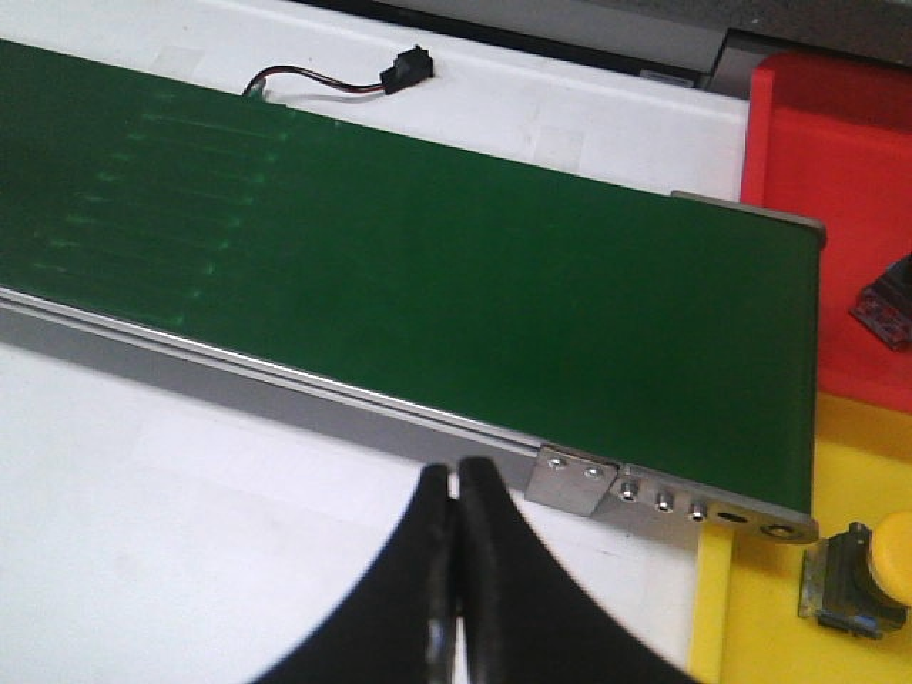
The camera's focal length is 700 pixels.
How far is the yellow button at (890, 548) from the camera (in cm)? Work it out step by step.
Real size ≈ 3.0 cm
Edge pixels: (890, 515), (890, 596)
Size in pixels = 596 - 515 = 81 px
Depth = focal length * real size / size in pixels = 700 * 3.0 / 81 = 25.9 cm
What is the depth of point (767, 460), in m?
0.292
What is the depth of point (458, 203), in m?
0.358
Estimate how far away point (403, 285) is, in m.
0.332
